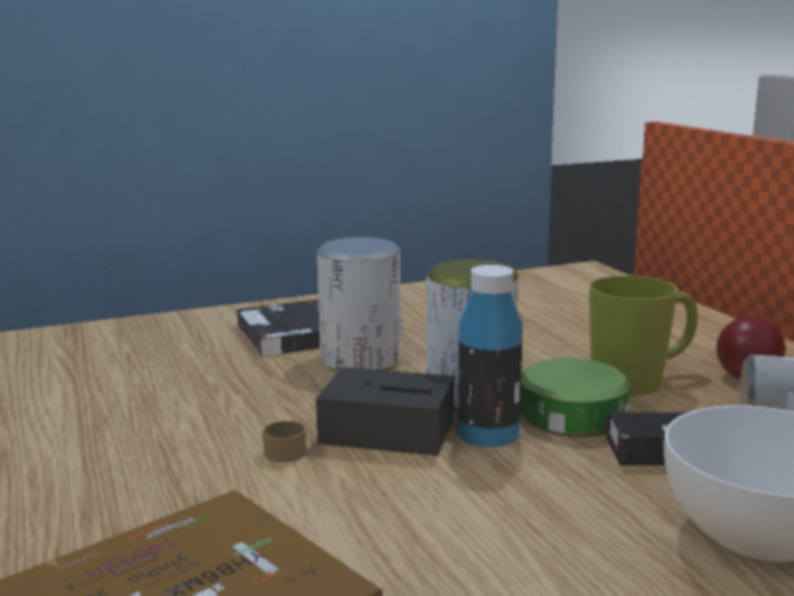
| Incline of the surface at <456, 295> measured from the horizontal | 90° |
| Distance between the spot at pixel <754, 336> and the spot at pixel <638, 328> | 10.6cm |
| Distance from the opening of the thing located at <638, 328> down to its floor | 8.0cm |
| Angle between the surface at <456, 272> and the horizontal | 1° |
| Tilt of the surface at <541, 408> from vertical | 0° |
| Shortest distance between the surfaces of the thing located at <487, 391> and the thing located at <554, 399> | 1.0cm |
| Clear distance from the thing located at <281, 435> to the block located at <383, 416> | 1.1cm |
